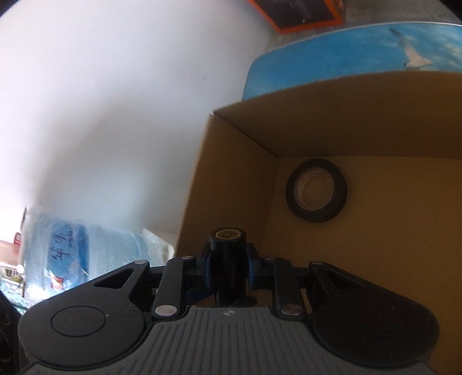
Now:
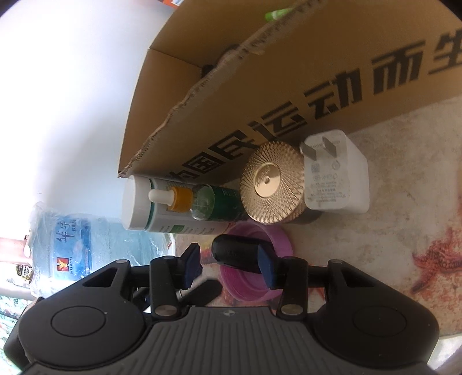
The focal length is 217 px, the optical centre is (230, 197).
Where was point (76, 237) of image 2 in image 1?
[72, 255]
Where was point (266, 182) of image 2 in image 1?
out of view
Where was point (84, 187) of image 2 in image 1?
[84, 178]
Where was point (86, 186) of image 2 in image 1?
[87, 178]
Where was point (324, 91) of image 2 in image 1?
out of view
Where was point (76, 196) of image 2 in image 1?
[75, 187]
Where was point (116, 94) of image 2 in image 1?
[140, 74]
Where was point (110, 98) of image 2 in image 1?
[132, 78]
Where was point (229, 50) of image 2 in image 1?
[323, 167]
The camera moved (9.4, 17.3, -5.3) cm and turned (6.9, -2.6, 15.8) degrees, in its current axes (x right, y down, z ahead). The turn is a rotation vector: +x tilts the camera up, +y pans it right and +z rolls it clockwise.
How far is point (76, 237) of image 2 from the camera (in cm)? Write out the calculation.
Same point in image 1: (72, 255)
Lens distortion: too large to triangulate
Depth ≈ 43.5 cm
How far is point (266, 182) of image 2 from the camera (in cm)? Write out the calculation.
Same point in image 1: out of view, so can't triangulate
Depth ≈ 14.0 cm
